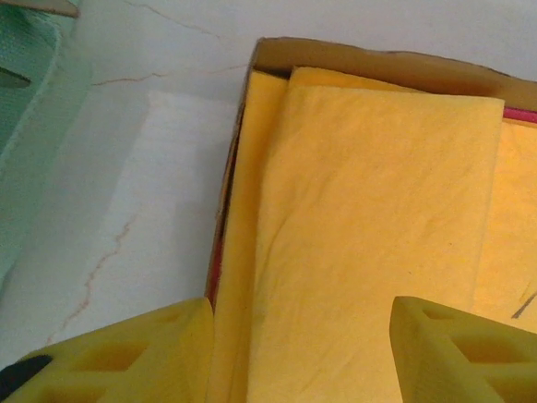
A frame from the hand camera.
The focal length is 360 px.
Please give the horizontal and the vertical move that line up the jaws with the yellow cloth located at (378, 178). A rough figure will do.
3 cm right and 1 cm up in the gripper frame.

Distance the end effector must still advance to draw even with the yellow cloth located at (378, 178)? A rough figure will do.
Looks like 6 cm.

